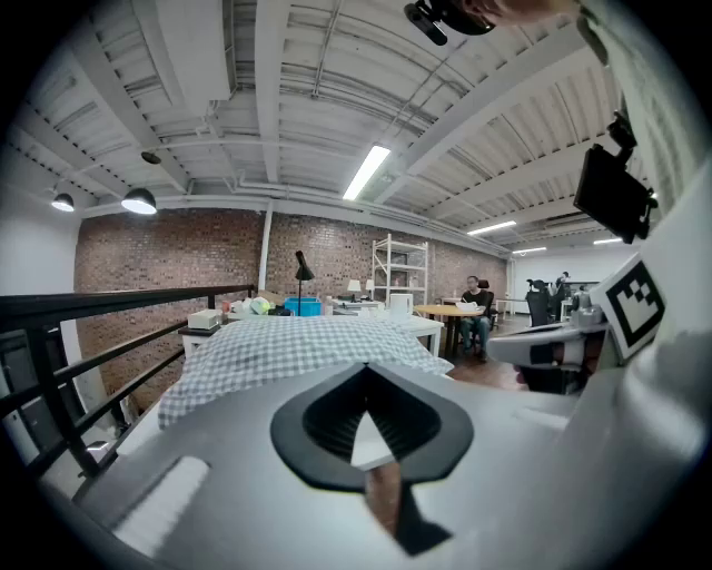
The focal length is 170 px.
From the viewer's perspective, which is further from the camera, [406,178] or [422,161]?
[406,178]

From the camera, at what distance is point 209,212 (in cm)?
242.2

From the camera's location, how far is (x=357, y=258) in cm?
346.1

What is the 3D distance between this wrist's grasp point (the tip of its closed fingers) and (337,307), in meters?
2.46

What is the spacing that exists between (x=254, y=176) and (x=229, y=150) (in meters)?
0.73

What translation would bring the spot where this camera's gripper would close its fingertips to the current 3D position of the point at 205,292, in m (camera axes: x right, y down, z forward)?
(-1.289, 0.045, 0.985)

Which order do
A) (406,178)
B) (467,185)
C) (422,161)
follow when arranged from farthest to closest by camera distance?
(467,185), (406,178), (422,161)

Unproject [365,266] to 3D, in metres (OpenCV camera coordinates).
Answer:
(0.091, -0.289, 3.518)

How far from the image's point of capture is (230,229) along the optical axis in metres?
2.59

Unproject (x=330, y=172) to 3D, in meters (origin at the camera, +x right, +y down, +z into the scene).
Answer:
(-0.521, -1.874, 2.600)

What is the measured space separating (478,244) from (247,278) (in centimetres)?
649.9

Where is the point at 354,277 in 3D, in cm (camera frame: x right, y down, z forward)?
(-13.7, -5.3, 341.3)

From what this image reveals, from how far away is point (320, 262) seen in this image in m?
3.18

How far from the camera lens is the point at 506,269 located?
18.520 feet

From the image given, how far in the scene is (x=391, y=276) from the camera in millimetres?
3715

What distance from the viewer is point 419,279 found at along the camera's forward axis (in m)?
3.92

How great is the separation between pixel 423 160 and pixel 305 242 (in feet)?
7.83

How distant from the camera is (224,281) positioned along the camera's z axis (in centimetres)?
252.7

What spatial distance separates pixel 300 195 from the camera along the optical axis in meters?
2.70

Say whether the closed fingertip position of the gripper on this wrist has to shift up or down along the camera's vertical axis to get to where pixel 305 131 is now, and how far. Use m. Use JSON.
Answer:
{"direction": "up", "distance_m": 1.986}

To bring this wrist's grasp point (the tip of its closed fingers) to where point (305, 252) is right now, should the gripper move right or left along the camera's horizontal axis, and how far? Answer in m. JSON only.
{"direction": "left", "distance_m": 1.063}

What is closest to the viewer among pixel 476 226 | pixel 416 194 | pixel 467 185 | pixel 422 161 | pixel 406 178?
pixel 422 161

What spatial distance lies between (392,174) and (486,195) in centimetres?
197.2

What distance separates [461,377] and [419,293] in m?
2.50

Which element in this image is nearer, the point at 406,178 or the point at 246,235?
the point at 406,178

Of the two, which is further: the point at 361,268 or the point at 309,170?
the point at 361,268

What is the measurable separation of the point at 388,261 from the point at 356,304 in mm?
997
